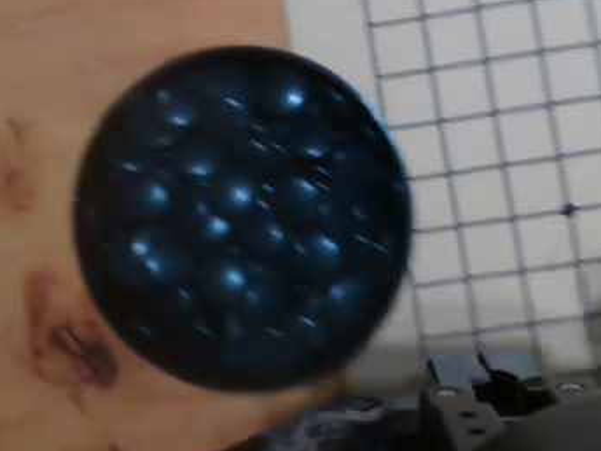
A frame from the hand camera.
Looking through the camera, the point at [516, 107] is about 33.4 centimeters away.
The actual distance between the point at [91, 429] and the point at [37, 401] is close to 2.7 centimeters.
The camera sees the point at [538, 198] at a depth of 33.3 centimeters.
